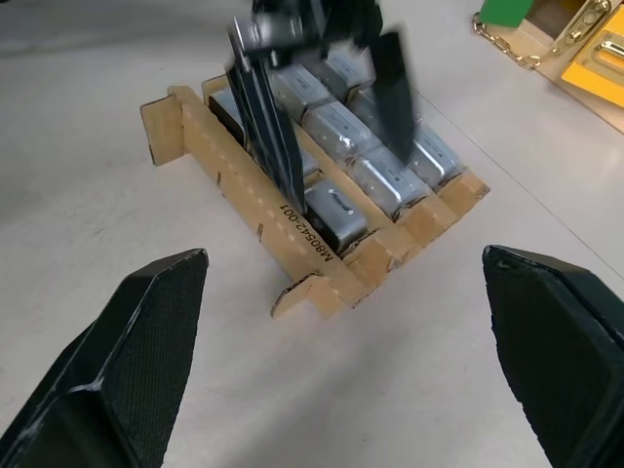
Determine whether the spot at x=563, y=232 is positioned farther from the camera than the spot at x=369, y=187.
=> yes
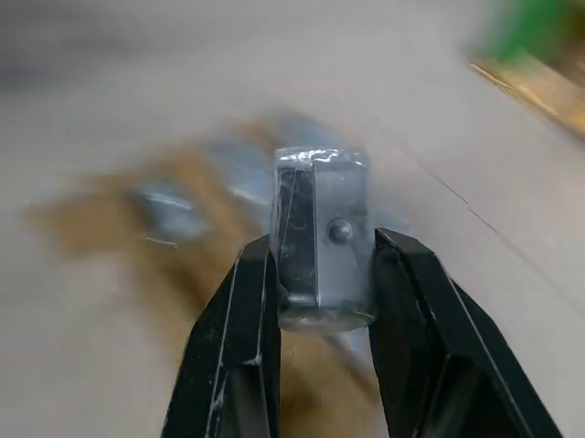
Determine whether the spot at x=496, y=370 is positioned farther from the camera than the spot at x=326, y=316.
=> no
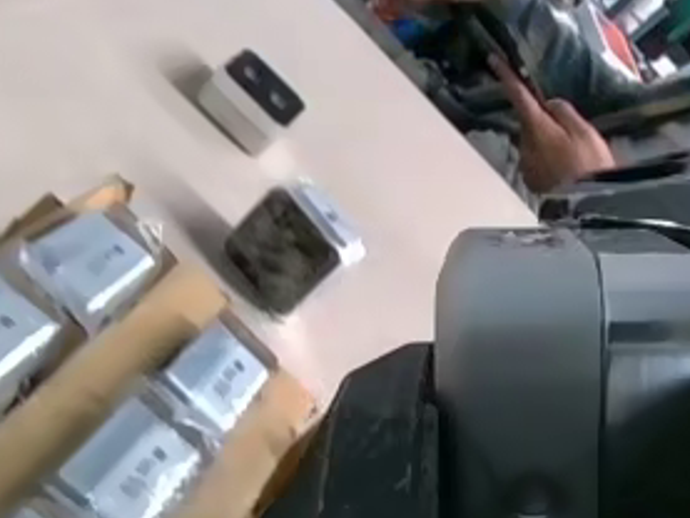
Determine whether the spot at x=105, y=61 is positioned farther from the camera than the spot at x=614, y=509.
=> yes
